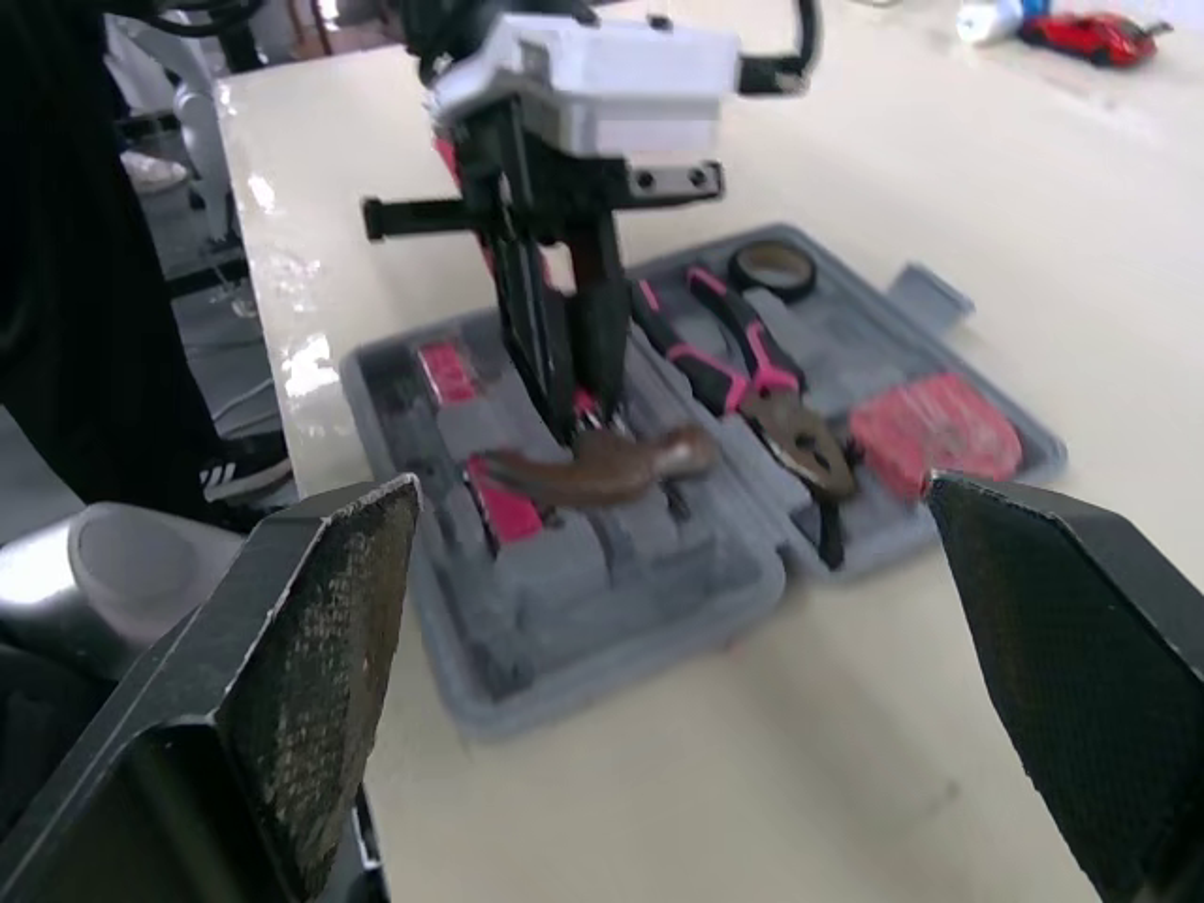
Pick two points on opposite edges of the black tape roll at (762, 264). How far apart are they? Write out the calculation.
Actual size: about 4.4 cm
Endpoints: (731, 257), (815, 278)
Size in pixels = sqrt((815 - 731)^2 + (278 - 257)^2) = 87 px
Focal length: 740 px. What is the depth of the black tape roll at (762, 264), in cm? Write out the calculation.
Depth = focal length * actual size / size in pixels = 740 * 4.4 / 87 = 37.4 cm
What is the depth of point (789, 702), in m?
0.237
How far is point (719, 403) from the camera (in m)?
0.313
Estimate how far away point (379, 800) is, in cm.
22.2
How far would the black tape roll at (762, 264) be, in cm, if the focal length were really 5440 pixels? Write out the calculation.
Depth = focal length * actual size / size in pixels = 5440 * 4.4 / 87 = 275.1 cm
